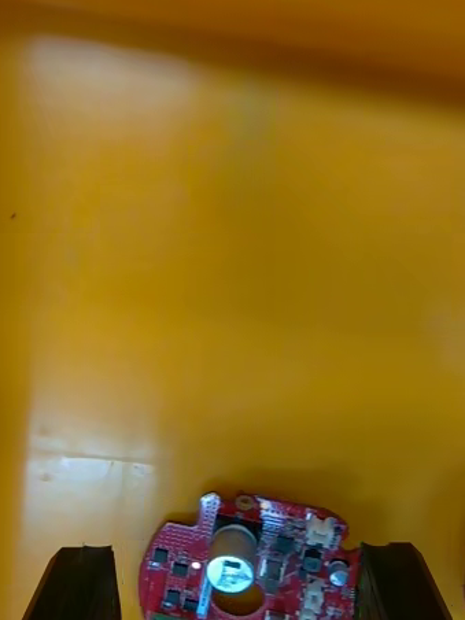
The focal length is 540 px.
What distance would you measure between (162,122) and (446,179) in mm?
83

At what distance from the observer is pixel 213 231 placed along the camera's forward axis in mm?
157

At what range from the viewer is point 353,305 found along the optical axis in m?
0.167

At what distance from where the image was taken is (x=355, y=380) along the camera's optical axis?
0.580 feet

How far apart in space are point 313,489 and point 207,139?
0.124m

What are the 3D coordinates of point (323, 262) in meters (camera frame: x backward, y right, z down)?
(-0.162, 0.027, -0.014)

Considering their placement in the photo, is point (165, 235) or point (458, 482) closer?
point (165, 235)

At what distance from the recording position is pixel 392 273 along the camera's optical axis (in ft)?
0.540

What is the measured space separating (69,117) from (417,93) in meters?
0.095

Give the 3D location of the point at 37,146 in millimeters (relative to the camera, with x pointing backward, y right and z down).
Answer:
(-147, -53, -45)

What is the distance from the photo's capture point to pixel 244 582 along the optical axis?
0.174 m

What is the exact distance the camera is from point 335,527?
0.610 ft

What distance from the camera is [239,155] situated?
15.0 cm

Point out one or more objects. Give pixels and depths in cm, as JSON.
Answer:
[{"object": "round red circuit boards", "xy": [250, 601], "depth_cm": 20.1}]

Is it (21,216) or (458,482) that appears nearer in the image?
(21,216)

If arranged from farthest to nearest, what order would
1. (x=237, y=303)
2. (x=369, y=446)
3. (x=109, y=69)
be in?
(x=369, y=446), (x=237, y=303), (x=109, y=69)

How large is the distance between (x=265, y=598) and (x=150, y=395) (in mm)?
90

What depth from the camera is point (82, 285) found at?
16.1 centimetres
